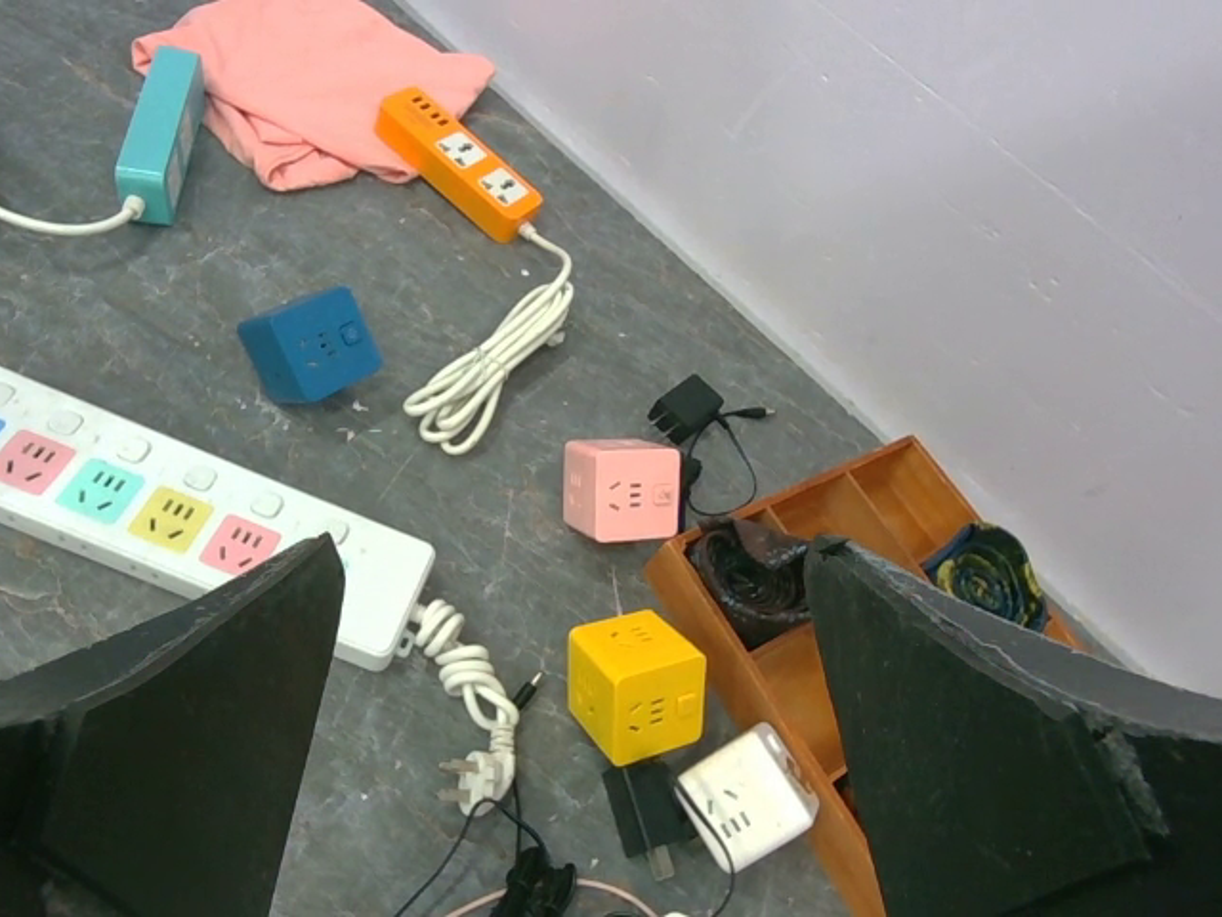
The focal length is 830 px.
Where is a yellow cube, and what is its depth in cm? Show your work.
Position in the image: (634, 660)
Endpoints: (620, 615), (655, 754)
Span in pixels = √((655 - 620)² + (754 - 615)²) = 143 px
Real span ≈ 8.0 cm
Depth = focal length · real span / span in pixels = 830 · 8.0 / 143 = 46.4 cm
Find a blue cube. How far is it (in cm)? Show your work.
Position in the image: (308, 342)
Endpoints: (256, 371), (365, 325)
Span in pixels = √((365 - 256)² + (371 - 325)²) = 118 px
Real span ≈ 7.7 cm
Depth = focal length · real span / span in pixels = 830 · 7.7 / 118 = 54.2 cm
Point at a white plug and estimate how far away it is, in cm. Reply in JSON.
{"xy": [745, 788], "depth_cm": 44.5}
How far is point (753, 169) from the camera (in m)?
0.71
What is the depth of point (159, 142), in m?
0.59
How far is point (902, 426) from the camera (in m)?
0.73
